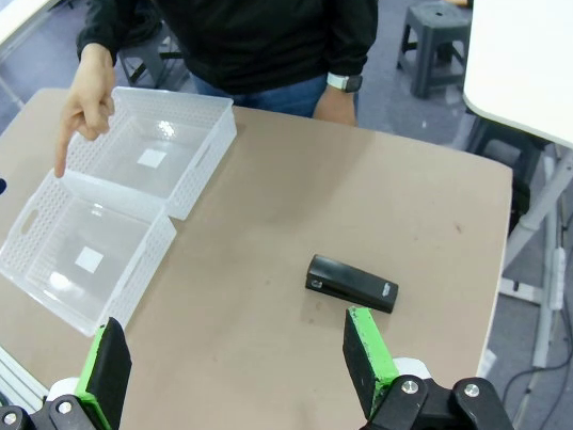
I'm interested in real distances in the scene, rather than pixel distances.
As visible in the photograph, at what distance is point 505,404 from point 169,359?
1194mm

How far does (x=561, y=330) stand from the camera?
117.1cm

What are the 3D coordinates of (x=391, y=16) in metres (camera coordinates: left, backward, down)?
(-0.694, -2.273, -1.311)

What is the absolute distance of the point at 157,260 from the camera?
550mm

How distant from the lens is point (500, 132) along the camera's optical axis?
1252 mm

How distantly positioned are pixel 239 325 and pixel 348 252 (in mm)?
177

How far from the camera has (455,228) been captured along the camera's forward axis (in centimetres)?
51.5

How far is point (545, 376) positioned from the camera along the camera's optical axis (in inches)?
43.39

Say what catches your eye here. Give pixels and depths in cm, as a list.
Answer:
- small white label [90, 257]: 58.9 cm
- boxy black stapler [351, 284]: 45.3 cm
- tan worktop [251, 234]: 56.3 cm

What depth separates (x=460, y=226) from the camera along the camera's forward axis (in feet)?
1.69

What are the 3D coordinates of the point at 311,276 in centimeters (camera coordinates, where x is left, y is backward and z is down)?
(-3.0, -47.3, 7.6)

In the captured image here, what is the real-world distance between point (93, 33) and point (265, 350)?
49.8cm

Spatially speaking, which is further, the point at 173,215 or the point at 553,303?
the point at 553,303

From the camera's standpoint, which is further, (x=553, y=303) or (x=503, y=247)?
(x=553, y=303)

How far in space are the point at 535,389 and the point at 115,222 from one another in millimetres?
1413

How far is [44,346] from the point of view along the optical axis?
0.52m

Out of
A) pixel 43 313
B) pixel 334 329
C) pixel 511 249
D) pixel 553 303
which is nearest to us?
pixel 334 329

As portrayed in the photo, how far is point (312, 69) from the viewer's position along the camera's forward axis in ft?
2.37
